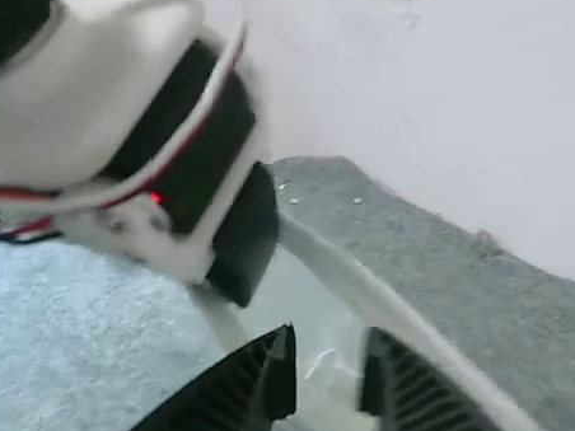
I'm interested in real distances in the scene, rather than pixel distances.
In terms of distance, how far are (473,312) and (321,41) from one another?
379mm

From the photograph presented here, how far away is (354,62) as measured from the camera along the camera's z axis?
608 millimetres

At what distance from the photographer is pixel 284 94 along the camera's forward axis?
0.731 meters

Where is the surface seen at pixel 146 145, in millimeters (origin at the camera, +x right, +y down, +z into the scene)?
(-27, -13, 114)

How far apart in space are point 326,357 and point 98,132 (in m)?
0.263

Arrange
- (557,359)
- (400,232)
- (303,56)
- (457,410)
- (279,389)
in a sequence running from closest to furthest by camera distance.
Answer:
(457,410), (279,389), (557,359), (400,232), (303,56)

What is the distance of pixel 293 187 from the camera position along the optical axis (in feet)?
1.792

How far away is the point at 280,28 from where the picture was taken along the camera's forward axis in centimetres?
70.5

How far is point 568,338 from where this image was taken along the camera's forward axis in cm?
36.0

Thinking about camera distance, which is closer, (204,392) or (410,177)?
(204,392)

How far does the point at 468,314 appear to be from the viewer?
381 mm

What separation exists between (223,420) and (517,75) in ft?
1.411

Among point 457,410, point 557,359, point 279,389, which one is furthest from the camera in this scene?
point 557,359

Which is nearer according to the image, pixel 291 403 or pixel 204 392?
pixel 204 392

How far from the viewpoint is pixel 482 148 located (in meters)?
0.493

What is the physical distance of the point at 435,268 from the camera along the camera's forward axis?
1.416 feet

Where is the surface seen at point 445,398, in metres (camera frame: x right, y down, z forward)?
(0.028, 0.032, 0.099)

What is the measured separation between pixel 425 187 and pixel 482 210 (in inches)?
2.80

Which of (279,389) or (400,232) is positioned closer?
(279,389)

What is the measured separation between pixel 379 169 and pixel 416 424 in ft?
1.726

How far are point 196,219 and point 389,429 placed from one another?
2.33 inches

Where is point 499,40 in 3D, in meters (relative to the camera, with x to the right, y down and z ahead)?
(0.172, -0.143, 0.457)

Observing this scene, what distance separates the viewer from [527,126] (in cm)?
45.2
